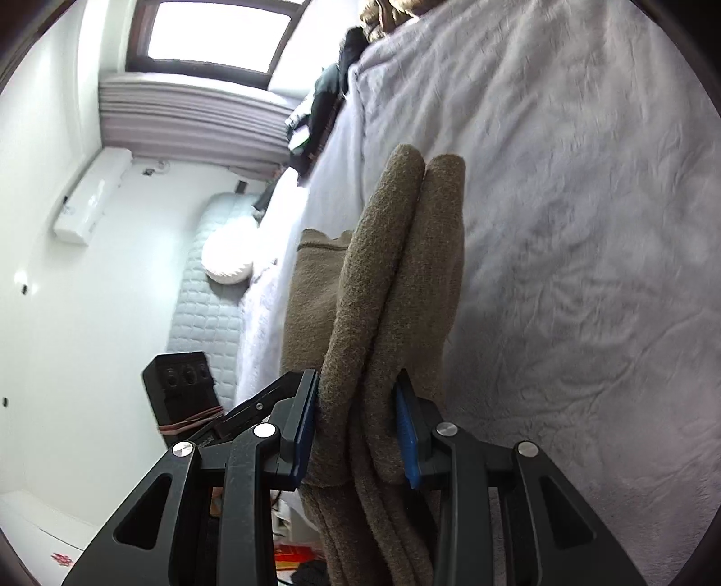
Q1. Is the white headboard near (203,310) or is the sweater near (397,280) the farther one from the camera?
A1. the white headboard

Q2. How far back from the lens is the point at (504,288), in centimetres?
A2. around 17.9 centimetres

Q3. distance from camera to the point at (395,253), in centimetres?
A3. around 10.6 centimetres

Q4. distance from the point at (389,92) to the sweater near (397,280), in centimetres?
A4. around 50.1 centimetres

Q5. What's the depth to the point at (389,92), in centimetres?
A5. around 40.9 centimetres

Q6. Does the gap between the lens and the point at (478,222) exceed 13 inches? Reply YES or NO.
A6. NO

